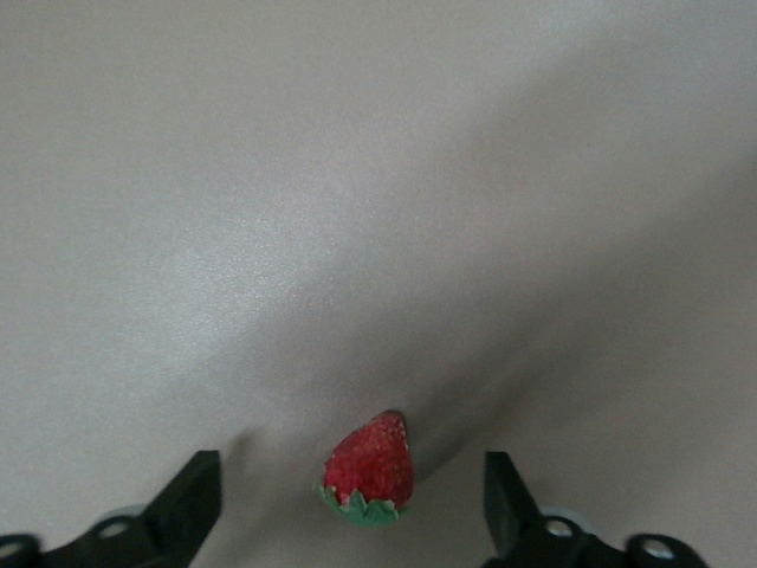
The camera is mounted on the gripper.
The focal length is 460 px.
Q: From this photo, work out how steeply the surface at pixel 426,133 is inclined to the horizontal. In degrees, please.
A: 0
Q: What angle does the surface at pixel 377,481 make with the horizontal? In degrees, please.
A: 21
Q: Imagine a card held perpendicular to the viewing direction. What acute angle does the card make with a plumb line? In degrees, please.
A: 85
